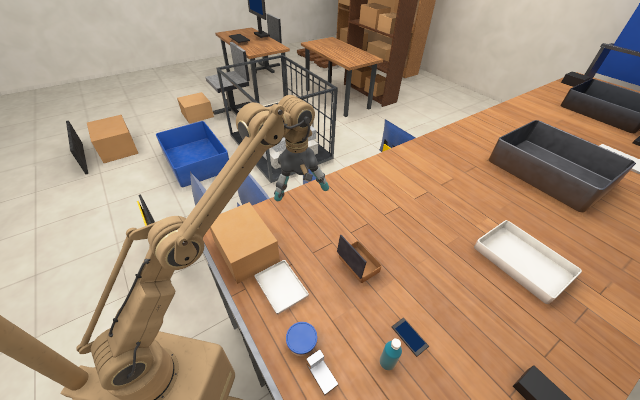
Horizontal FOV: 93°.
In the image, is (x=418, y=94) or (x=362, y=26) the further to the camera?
(x=418, y=94)

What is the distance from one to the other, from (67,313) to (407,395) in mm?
2467

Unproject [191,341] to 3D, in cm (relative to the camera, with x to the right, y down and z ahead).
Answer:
(-42.3, 46.5, 99.6)

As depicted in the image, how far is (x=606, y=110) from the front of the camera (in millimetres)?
2481

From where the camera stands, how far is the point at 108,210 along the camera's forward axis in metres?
3.00

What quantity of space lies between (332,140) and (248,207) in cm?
216.1

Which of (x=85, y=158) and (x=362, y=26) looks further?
(x=362, y=26)

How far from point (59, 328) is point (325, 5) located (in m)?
7.43

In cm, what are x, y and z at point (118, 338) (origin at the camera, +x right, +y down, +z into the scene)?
(-48.2, 33.1, 72.4)

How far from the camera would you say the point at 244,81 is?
13.346ft

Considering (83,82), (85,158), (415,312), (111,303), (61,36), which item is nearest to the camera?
(415,312)

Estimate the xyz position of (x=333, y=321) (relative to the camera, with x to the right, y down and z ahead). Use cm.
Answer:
(5.6, 50.3, 125.3)

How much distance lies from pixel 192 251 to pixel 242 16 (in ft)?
22.03

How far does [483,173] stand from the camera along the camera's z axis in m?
2.00

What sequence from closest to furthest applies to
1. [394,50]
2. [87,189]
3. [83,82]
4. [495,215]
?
1. [495,215]
2. [87,189]
3. [394,50]
4. [83,82]

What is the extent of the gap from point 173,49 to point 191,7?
0.82 m

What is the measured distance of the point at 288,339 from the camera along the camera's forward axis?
1149 millimetres

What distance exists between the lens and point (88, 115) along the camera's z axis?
436.7 centimetres

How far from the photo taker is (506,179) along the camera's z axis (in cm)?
195.6

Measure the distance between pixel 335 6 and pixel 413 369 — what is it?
7.85 meters

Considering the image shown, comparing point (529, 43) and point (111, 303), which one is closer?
point (111, 303)

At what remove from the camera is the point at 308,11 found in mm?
6769

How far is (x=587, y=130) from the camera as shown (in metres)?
2.43
